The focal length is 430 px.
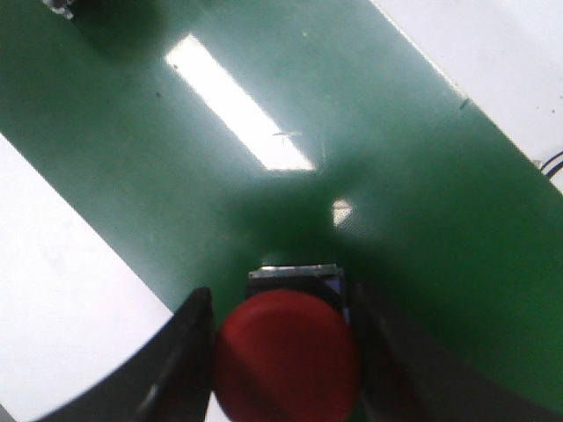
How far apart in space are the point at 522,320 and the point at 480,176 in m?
0.06

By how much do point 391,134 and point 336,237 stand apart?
46 mm

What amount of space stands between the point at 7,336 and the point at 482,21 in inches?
12.57

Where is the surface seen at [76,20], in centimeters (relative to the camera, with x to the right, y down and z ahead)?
(-8.1, -7.1, 16.9)

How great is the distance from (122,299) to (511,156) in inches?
8.36

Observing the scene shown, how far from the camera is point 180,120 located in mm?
171

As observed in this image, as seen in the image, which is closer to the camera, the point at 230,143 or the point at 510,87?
the point at 230,143

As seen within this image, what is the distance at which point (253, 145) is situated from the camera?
172 millimetres

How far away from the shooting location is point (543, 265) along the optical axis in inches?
6.68

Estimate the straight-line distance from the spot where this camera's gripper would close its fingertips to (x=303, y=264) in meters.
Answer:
0.06

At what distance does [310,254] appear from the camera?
0.570 feet

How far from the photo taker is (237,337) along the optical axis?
9.7 centimetres

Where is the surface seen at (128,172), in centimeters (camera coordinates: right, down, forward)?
(-6.2, -1.2, 17.1)

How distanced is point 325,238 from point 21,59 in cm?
13.9

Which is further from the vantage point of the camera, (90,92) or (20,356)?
(20,356)

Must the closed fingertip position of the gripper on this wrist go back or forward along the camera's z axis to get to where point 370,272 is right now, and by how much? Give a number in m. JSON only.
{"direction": "forward", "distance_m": 0.056}

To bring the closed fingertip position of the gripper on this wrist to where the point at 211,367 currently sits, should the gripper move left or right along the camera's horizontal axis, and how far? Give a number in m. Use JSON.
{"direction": "left", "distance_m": 0.017}

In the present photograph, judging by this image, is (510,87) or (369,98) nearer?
(369,98)

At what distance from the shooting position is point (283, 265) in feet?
0.57

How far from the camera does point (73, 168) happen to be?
17.2 centimetres

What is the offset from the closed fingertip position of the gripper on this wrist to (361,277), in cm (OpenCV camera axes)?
(3.0, -0.1, 5.6)

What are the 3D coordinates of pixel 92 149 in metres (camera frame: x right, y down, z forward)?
(-0.076, -0.021, 0.171)

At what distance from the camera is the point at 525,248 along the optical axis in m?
0.17

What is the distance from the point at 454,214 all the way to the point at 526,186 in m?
0.03

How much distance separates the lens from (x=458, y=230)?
0.562 ft
